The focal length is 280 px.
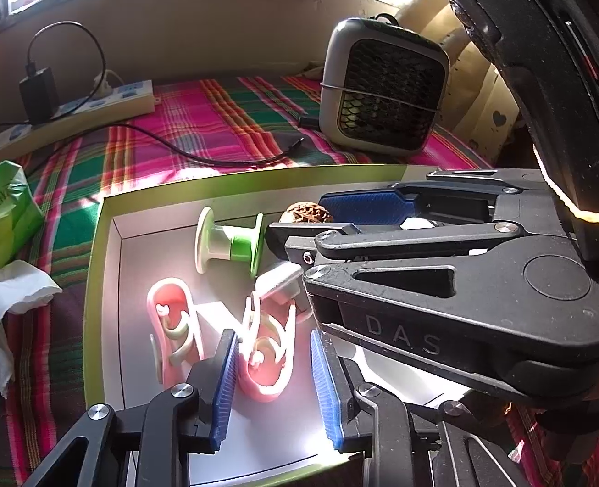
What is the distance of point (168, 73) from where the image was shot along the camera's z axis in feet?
1.277

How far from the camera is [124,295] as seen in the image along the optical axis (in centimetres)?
12.8

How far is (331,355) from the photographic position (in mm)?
95

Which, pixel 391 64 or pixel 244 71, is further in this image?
pixel 244 71

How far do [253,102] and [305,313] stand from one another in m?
0.295

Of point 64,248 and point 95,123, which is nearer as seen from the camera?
point 64,248

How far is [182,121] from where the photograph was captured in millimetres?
268

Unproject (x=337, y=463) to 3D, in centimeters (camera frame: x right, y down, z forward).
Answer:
(1.4, 6.8, 6.8)

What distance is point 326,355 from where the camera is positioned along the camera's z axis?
95 mm

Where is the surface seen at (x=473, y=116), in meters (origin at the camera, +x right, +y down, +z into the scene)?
(0.524, -0.383, 0.667)

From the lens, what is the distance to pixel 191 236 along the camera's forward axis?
161 mm

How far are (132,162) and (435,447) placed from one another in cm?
26.7

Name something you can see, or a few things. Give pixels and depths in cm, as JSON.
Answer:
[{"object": "green-rimmed white tray", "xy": [97, 273], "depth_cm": 10.3}, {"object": "pink toy slipper", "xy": [268, 357], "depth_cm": 11.2}]

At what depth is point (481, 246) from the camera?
0.068m

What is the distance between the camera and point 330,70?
21.5 cm

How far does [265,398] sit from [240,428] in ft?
0.059

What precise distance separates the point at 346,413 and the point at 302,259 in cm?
6.6

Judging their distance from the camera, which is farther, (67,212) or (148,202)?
(67,212)
